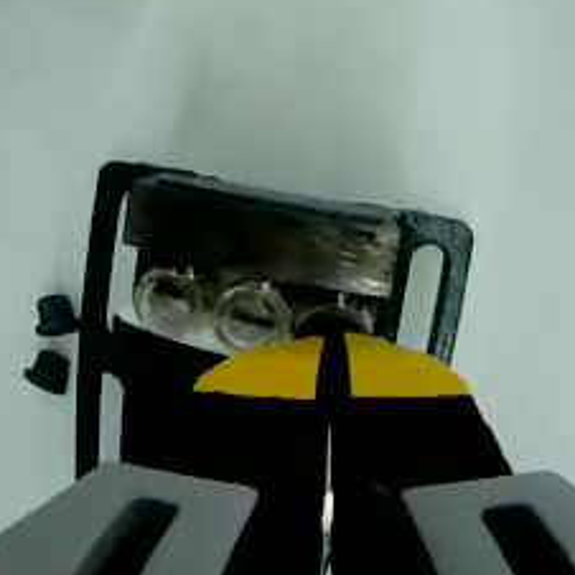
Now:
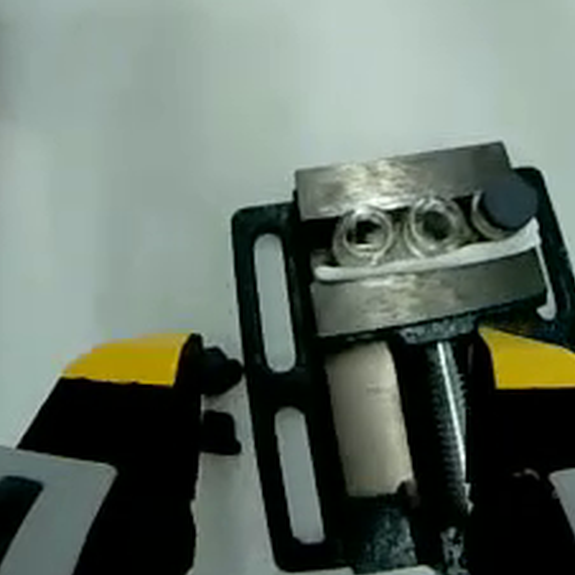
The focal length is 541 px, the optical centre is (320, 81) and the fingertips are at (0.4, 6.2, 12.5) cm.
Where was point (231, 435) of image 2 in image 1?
[65, 378]
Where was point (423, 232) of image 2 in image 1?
[239, 321]
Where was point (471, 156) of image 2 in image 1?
[340, 232]
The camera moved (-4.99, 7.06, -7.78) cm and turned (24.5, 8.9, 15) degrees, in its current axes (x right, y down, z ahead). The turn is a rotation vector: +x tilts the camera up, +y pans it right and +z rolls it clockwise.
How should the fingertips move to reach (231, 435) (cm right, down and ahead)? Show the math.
In image 1: (65, 378)
Lens distortion: too large to triangulate
Depth ≈ 16.6 cm
Right of the camera ≈ -3.3 cm
Down from the camera ≈ 13.0 cm
Offset = (right, down, depth) - fingertips = (-3.3, 13.0, 16.6) - (0.4, 6.2, 12.5) = (-3.7, 6.8, 4.1) cm
Would the fingertips close on that exact spot? no
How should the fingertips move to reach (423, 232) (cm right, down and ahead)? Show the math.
In image 1: (239, 321)
Lens distortion: noticeable, but triangulation still works here
Corrected for the turn = (239, 321) rotated by (-24.5, -8.9, -15) degrees = (234, 741)
Parallax in y = 741 - 232 = 509 px
Pixels from centre = 741 - 81 = 660 px
Depth = (focal length · move down - pixels from centre · move ahead) / parallax = (541 · 7.06 - 660 · (-7.78)) / 509 = (3819.46 - (-5134.8)) / 509 = 8954.26 / 509 = 17.6 cm
Right of the camera ≈ 3.5 cm
Down from the camera ≈ 5.1 cm
Offset = (right, down, depth) - fingertips = (3.5, 5.1, 17.6) - (0.4, 6.2, 12.5) = (3.1, -1.1, 5.1) cm
Would the fingertips close on that exact spot? no
